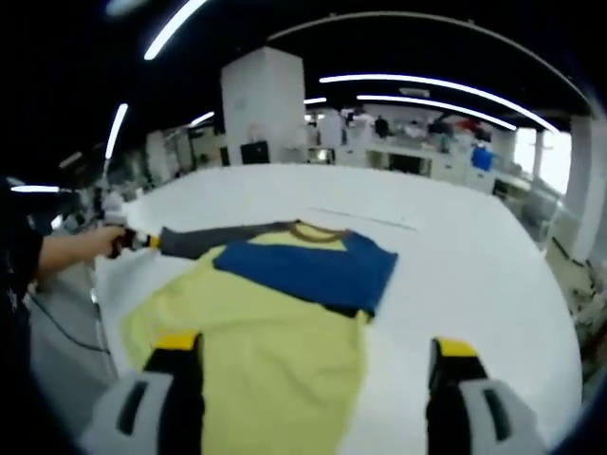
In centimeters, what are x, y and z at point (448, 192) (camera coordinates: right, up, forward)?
(55.6, 22.2, 66.3)

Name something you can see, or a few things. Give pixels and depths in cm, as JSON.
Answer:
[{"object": "yellow shirt", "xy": [274, 341], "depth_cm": 21.3}]

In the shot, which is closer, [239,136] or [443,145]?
[239,136]

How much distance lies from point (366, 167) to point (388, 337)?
92.86 inches

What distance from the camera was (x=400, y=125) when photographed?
4.937m

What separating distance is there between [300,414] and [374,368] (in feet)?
0.299

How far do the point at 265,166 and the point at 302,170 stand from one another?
14.06 inches

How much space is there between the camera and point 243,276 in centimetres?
31.4

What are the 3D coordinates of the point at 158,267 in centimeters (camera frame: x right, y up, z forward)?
(-34.4, -4.7, 34.7)

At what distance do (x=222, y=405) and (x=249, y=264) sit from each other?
235 millimetres

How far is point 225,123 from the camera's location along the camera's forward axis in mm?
2522

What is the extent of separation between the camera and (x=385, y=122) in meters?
5.124

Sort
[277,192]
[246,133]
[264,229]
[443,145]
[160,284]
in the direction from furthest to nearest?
[443,145] > [246,133] > [277,192] > [264,229] > [160,284]

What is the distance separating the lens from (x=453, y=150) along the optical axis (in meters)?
1.675

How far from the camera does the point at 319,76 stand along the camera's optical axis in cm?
347.8

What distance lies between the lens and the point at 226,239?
42.1 cm

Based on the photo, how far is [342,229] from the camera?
1.433 feet

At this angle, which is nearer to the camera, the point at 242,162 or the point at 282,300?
the point at 282,300
